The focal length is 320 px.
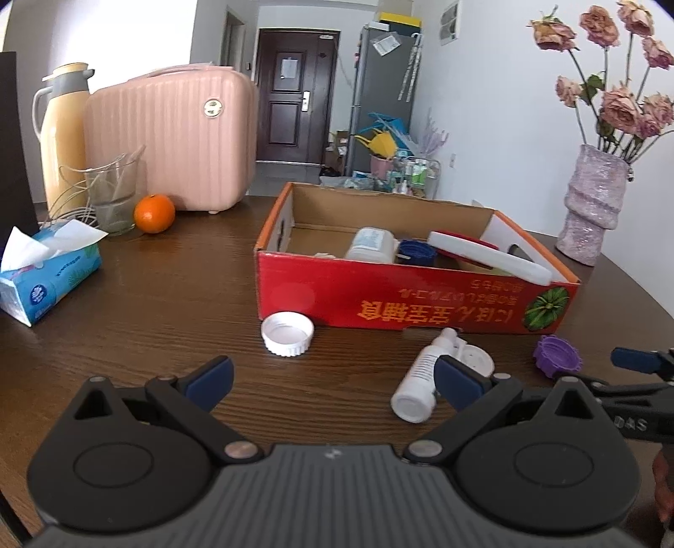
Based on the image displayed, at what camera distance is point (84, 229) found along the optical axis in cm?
27.5

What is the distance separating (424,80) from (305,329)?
2.78 m

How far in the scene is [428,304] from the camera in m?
0.27

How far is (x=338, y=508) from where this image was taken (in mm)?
43

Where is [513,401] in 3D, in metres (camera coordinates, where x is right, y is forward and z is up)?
(0.052, 0.077, -0.035)

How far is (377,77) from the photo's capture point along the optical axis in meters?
2.47

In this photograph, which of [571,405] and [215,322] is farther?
[215,322]

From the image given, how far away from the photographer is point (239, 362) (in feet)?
0.76

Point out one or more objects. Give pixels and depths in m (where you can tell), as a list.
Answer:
- tissue pack [46,270]
- glass [114,198]
- white ribbed cap [287,334]: 0.249 m
- red cardboard box [421,299]: 0.262 m
- pink case [177,135]: 0.396 m
- flat white lid [476,361]

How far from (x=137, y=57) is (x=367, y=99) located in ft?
7.14

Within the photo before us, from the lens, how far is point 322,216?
45.6cm

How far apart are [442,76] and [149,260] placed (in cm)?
231.7

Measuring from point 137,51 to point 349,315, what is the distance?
120.01 inches

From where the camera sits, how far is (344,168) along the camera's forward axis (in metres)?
3.24

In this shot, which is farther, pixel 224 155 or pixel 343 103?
pixel 343 103

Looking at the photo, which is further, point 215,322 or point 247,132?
point 247,132

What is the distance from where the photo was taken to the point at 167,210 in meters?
0.40

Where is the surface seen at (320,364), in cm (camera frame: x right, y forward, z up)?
(-1.1, 24.0, -6.6)
